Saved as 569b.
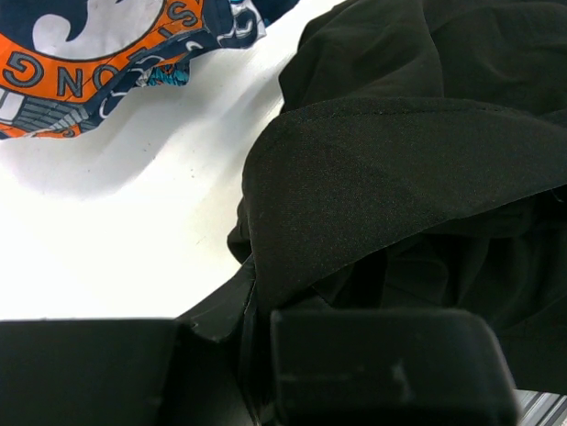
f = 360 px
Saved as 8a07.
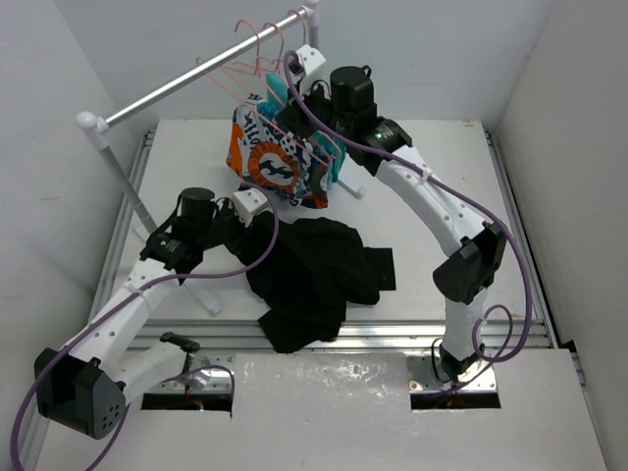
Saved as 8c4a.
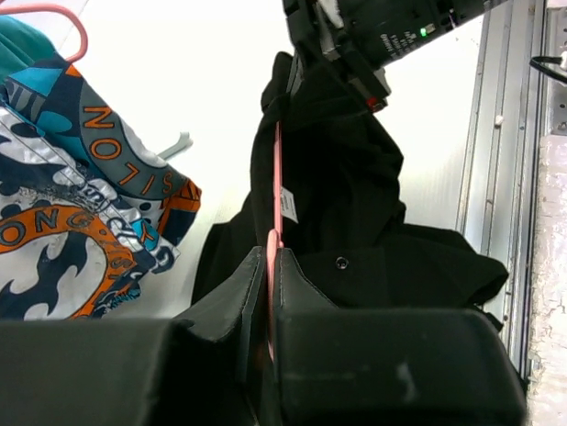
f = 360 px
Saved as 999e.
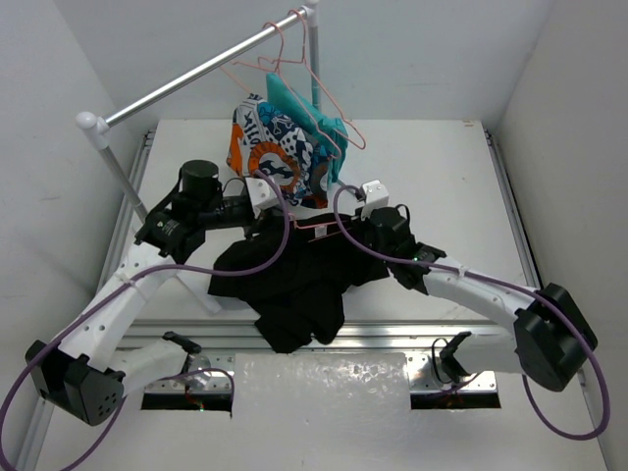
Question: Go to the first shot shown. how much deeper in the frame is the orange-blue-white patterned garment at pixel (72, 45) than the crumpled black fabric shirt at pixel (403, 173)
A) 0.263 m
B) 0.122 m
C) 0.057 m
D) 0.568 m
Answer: B

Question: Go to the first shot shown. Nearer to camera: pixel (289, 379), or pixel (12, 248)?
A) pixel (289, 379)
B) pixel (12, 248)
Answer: A

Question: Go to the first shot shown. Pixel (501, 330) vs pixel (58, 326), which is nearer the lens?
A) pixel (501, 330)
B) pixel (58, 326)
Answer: B

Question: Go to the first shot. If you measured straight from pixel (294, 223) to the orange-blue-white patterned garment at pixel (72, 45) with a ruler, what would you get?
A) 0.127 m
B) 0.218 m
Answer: B

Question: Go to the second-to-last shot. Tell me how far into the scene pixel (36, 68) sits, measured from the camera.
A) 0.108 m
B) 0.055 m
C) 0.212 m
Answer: C

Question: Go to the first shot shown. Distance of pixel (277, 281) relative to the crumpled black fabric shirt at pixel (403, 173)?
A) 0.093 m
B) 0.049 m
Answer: B

